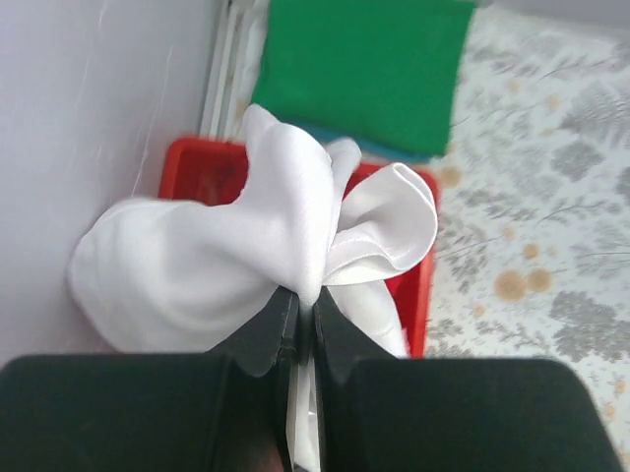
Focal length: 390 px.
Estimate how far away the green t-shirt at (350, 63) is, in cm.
48.4
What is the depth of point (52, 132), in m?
0.212
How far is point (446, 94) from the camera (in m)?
0.477
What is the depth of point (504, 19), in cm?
53.2
